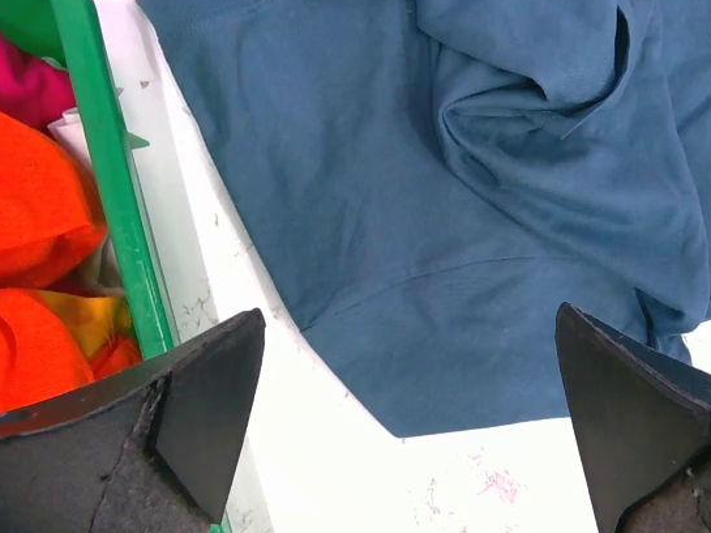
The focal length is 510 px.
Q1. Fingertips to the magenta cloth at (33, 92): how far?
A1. Approx. 179 mm.

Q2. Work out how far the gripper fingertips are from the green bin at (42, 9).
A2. Approx. 184 mm.

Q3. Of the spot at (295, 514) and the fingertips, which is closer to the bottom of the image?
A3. The spot at (295, 514).

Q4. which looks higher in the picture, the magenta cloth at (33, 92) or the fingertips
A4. The magenta cloth at (33, 92).

